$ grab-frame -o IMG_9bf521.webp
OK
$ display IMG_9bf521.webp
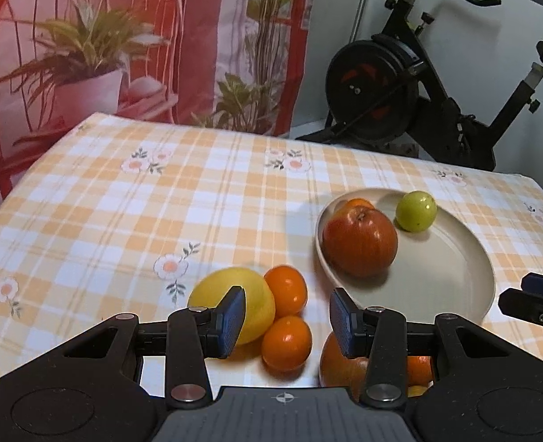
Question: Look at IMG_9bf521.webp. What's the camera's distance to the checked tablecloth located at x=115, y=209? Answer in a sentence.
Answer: The range from the camera to the checked tablecloth located at x=115, y=209 is 34 centimetres.

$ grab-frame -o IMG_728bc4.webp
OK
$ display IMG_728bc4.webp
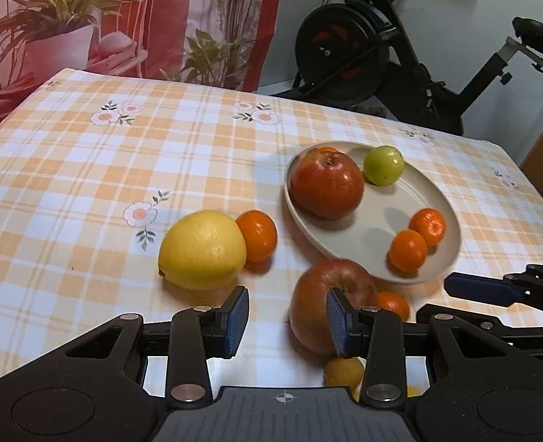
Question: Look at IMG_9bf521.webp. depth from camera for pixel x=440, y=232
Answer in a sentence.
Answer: Pixel x=440, y=232 has a depth from the camera of 36 centimetres.

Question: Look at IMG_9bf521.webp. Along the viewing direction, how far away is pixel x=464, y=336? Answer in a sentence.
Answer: Pixel x=464, y=336 lies at roughly 8 centimetres from the camera.

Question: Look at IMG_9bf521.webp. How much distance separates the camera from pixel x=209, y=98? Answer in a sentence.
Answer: From the lens, pixel x=209, y=98 is about 78 centimetres away.

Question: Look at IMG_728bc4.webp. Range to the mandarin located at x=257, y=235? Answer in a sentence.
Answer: The z-distance from the camera to the mandarin located at x=257, y=235 is 26 centimetres.

